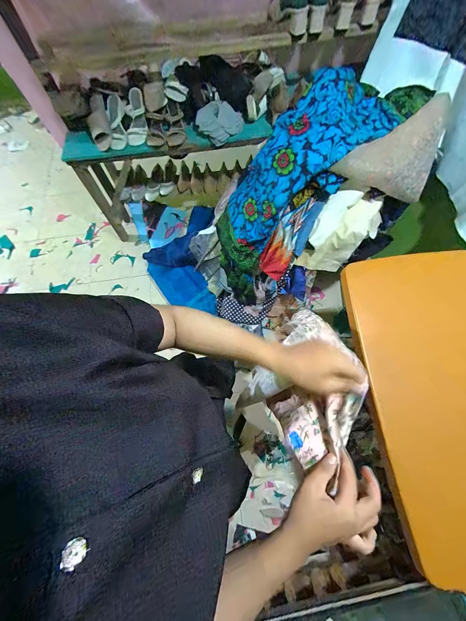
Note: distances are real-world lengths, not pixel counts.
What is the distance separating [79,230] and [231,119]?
1272 mm

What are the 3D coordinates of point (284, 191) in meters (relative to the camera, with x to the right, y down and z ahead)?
(0.174, -0.404, 0.774)

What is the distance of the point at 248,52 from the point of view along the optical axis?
0.939 meters

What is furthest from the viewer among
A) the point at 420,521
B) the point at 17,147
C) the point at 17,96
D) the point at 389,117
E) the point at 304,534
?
the point at 17,147

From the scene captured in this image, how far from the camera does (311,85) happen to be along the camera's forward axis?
28.66 inches

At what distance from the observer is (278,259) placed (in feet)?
3.123

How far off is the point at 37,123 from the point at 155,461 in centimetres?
266.3

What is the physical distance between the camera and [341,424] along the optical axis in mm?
328

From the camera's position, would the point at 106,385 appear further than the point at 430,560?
No

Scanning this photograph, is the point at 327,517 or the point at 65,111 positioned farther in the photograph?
the point at 65,111

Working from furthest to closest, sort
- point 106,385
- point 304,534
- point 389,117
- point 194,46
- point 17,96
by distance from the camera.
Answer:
1. point 17,96
2. point 194,46
3. point 389,117
4. point 304,534
5. point 106,385

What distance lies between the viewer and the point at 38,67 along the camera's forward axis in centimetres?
82.9

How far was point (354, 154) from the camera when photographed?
67.5 centimetres

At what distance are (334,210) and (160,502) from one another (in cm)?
88.8

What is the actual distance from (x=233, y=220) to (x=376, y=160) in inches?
21.25

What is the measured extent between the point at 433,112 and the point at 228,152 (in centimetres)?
100.4

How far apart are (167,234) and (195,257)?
42.7 cm

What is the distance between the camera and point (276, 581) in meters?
0.269

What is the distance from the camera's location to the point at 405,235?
3.609ft

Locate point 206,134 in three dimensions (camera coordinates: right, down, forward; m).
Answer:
(-0.122, -0.799, 1.035)

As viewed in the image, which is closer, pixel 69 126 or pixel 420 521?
pixel 420 521

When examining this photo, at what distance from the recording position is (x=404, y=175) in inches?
28.48

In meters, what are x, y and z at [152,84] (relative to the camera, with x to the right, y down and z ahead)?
(-0.342, -0.968, 0.975)
